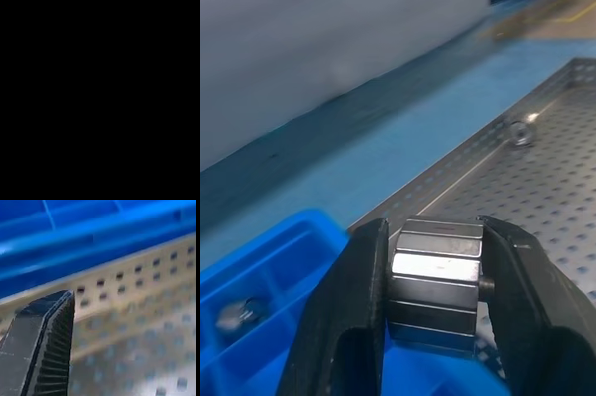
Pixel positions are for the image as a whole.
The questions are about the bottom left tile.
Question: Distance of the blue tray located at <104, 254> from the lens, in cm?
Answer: approx. 27.4 cm

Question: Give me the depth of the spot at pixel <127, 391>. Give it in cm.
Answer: approx. 23.9 cm

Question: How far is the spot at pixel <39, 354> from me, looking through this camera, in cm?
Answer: approx. 7.3 cm

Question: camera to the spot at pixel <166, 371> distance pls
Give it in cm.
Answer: approx. 24.5 cm

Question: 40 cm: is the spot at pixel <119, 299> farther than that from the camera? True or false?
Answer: false

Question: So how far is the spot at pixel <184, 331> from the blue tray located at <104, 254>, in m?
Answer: approx. 0.076 m

